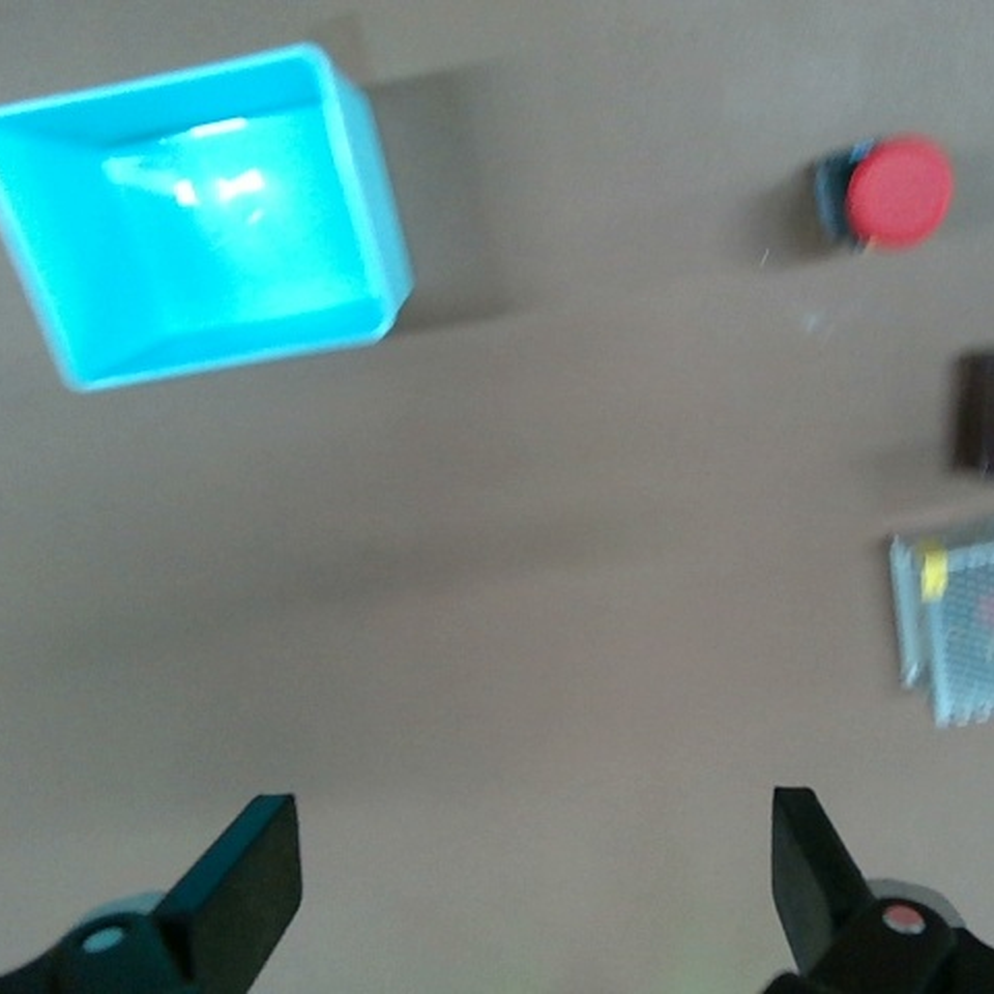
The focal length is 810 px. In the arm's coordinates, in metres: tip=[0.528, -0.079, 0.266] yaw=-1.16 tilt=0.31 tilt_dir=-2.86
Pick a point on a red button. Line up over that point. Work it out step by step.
Red button: pixel (899, 195)
Where the gripper would land: (590, 422)
Error right in the picture ≈ 0.121 m
Error up in the picture ≈ 0.111 m
Picture right, in the arm's axes = (cos(yaw), sin(yaw)) = (cos(-1.16), sin(-1.16)) = (0.399, -0.917)
Picture up, in the arm's axes = (-sin(yaw), cos(yaw)) = (0.917, 0.399)
Move = error right × picture right + error up × picture up = 0.121 × (0.399, -0.917) + 0.111 × (0.917, 0.399) = (0.150, -0.067) m
Goal = tip + move = (0.528, -0.079) + (0.150, -0.067) = (0.678, -0.146) m
Distance to move = √(0.150² + (-0.067)²) = 0.164 m
Lined up before the move (within 0.02 m)? 0.164 ≥ 0.02, so no
